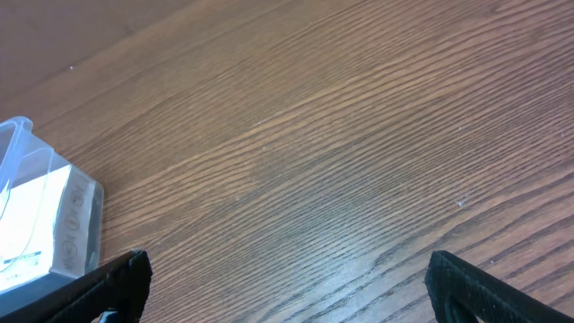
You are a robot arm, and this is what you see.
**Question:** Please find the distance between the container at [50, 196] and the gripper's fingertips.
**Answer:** 27.0 centimetres away.

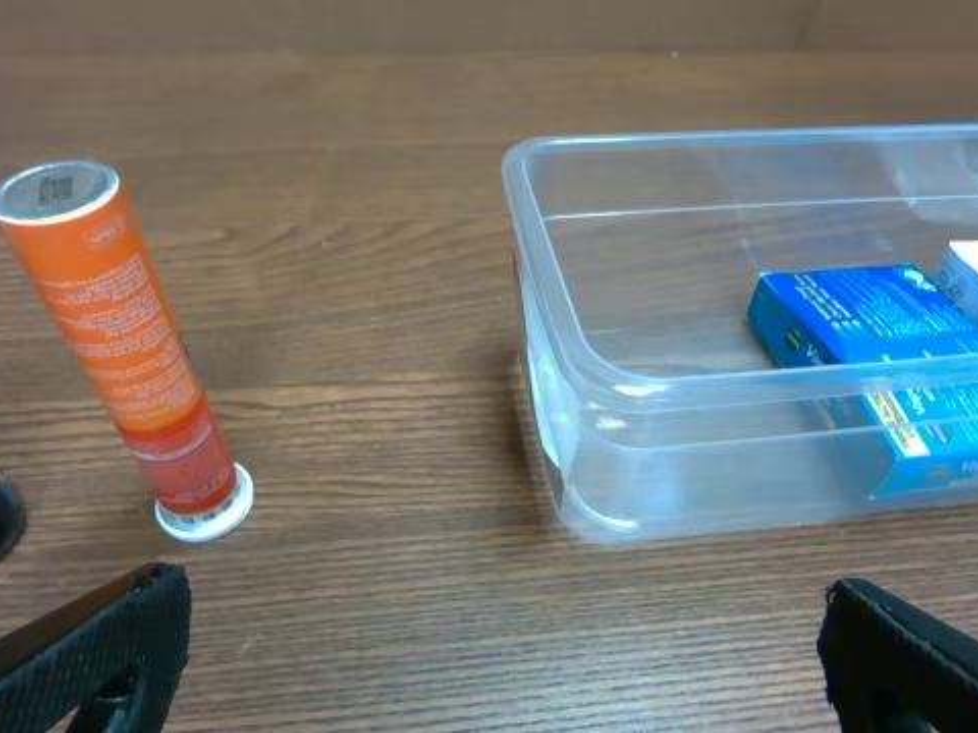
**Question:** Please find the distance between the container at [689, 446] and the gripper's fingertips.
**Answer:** 11.8 centimetres away.

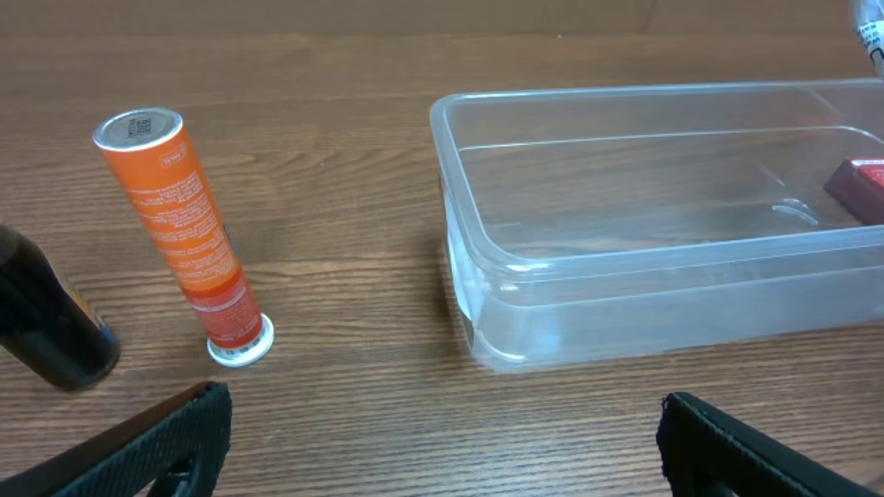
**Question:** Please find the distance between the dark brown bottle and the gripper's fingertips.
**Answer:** 20.5 centimetres away.

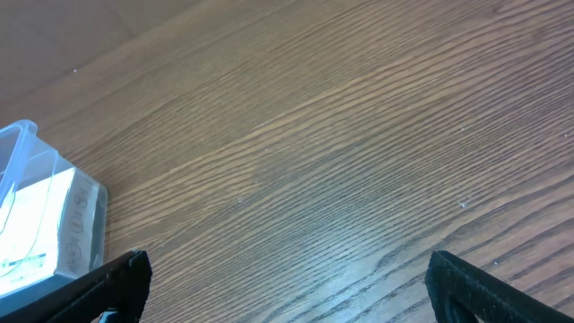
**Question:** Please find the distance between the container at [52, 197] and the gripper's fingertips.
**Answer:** 27.3 centimetres away.

